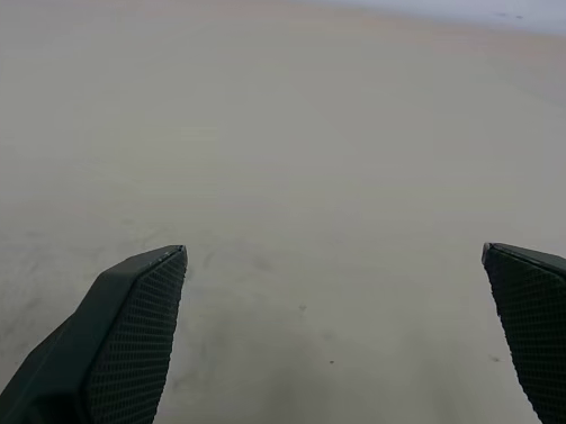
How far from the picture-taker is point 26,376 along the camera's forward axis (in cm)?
6.1

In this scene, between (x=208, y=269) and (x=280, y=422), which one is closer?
(x=280, y=422)

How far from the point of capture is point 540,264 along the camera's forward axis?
0.08 meters

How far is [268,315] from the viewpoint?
0.17 m

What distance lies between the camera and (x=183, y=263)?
0.10 m

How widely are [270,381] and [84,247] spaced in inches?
3.88

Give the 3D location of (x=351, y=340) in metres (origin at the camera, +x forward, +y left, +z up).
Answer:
(0.161, -0.025, -0.046)

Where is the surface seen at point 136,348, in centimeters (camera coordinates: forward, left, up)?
(7.4, 2.4, -2.3)

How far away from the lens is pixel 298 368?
0.15 metres

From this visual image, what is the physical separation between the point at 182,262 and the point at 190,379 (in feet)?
0.19

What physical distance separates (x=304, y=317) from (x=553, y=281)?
0.10 meters

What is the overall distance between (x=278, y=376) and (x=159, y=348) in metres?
0.07

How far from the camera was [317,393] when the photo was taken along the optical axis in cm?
14.4

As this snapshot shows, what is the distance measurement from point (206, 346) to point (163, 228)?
0.218 feet

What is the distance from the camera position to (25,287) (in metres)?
0.17

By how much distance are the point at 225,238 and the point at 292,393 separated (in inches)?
3.12

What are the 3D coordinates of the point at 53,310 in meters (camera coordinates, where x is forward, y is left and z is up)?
(0.162, 0.083, -0.036)

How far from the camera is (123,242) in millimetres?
193

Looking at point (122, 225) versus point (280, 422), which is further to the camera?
point (122, 225)

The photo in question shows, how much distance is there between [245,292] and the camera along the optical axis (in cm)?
17.7
